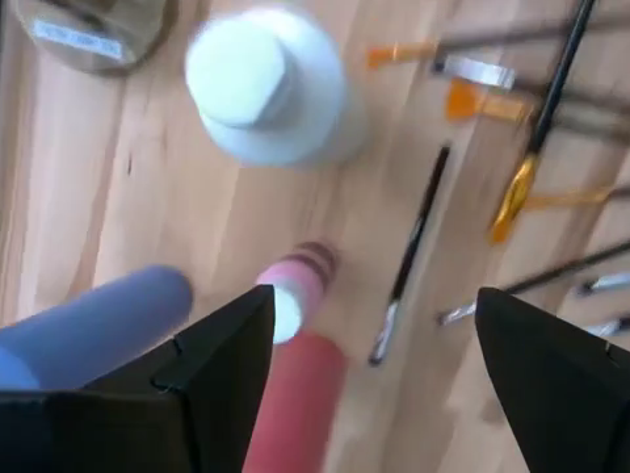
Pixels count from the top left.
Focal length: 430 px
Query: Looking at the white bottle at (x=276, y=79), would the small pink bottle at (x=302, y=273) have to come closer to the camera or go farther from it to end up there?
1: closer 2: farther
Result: 1: closer
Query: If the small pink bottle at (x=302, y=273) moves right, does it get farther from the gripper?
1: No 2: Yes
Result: 1: No
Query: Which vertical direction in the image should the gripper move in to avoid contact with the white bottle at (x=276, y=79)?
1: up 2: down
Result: 2: down
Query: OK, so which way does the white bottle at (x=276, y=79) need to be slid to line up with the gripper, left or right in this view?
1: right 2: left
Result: 1: right
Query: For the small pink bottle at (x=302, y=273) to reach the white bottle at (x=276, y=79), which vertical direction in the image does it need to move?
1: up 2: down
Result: 1: up
